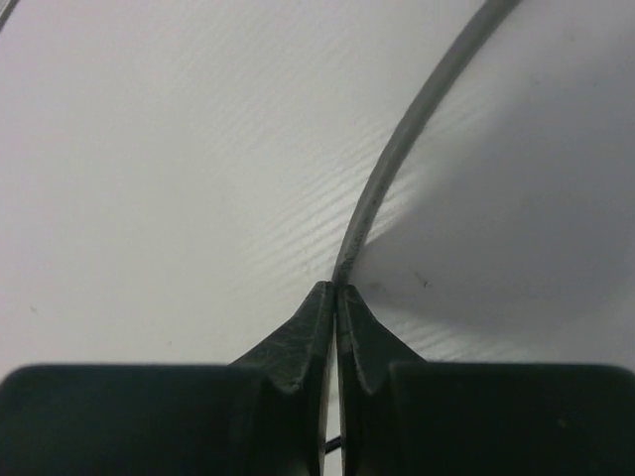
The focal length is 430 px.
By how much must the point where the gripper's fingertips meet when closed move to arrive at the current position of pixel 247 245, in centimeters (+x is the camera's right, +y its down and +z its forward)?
(-3.2, -1.5, 1.2)

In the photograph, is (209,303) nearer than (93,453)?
No

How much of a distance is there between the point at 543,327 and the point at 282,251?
9.0cm

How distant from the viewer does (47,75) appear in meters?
0.174

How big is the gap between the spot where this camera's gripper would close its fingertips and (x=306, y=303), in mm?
35

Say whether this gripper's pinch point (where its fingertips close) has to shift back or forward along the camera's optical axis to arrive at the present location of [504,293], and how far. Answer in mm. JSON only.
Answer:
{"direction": "back", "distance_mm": 19}

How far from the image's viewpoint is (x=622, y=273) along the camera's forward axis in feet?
0.380

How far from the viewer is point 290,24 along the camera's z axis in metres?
0.132

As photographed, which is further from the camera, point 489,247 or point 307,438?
point 489,247

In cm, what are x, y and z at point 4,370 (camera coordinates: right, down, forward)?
(-17.5, 7.4, 24.9)

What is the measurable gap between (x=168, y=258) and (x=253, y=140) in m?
0.064

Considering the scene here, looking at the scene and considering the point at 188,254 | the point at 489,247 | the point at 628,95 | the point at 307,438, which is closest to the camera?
the point at 307,438

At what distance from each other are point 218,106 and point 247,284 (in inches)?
2.57

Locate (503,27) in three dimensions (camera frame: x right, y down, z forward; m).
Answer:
(0.049, -0.056, 0.110)

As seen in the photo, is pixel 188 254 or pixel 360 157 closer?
pixel 360 157

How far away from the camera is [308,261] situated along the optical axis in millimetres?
153

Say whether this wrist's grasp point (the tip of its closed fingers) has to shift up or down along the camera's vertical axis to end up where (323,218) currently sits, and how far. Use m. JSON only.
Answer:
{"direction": "up", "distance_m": 0.025}

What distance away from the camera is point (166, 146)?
6.39 inches

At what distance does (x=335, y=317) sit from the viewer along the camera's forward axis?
0.397 feet

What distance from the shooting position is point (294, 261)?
0.156 metres

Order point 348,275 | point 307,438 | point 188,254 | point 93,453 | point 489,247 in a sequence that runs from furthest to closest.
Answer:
point 188,254, point 348,275, point 489,247, point 307,438, point 93,453

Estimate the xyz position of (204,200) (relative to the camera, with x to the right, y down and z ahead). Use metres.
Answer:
(-0.042, -0.014, 0.163)

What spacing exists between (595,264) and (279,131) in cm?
10.5

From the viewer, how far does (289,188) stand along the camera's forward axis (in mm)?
148

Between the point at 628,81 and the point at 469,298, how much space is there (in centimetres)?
7.4

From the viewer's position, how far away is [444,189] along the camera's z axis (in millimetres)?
128

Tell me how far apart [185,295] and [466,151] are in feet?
0.405
